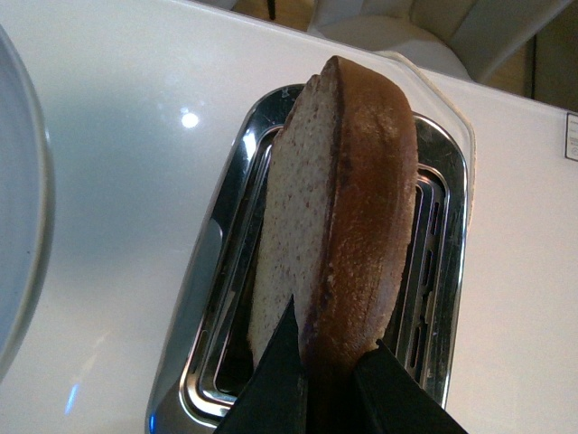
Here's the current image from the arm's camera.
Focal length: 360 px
In this image, the depth of the point at (x=407, y=279) is roughly 21 cm.
The straight-line distance between the point at (x=96, y=81) and the point at (x=61, y=385) is 34 cm.
The point at (x=182, y=47) has a depth from the camera of 46 cm.
Along the camera's viewing axis, the point at (x=526, y=162) is 46 cm out.
Seen from the camera, the point at (x=61, y=385) lies at a depth of 34 cm.
